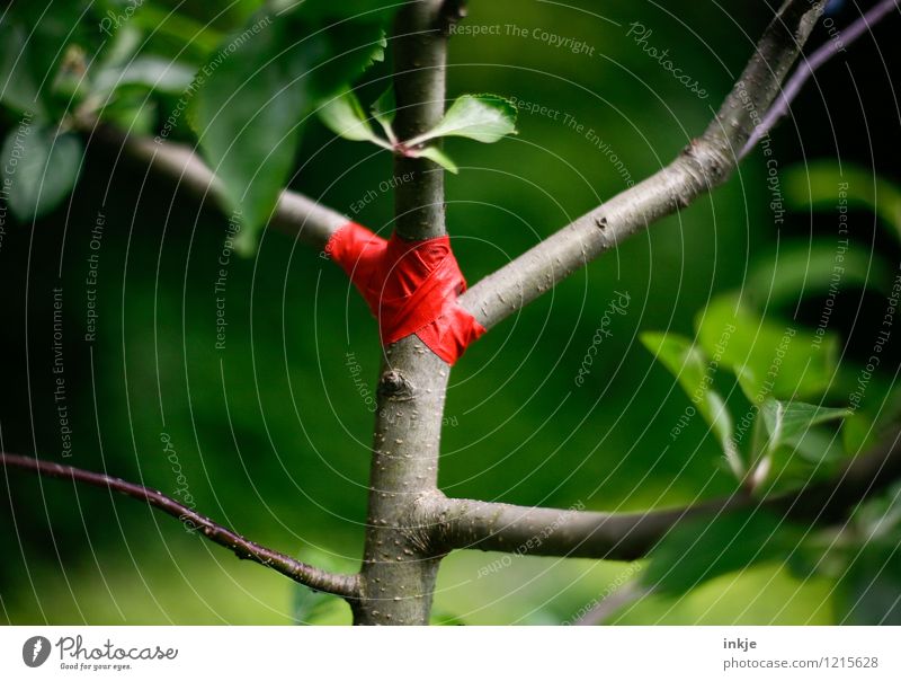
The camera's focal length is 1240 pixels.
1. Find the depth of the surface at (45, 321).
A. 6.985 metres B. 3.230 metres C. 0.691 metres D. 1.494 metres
C
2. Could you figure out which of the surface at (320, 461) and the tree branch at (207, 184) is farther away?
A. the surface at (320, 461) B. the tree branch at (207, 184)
A
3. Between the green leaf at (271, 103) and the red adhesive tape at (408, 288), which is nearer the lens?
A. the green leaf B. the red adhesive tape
A
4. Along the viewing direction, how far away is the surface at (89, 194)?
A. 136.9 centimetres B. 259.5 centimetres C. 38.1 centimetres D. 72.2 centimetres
D
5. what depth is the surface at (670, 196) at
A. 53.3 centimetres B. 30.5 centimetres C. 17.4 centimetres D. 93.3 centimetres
A
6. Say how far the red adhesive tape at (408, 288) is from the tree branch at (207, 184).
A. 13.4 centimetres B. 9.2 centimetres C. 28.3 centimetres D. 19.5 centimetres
A
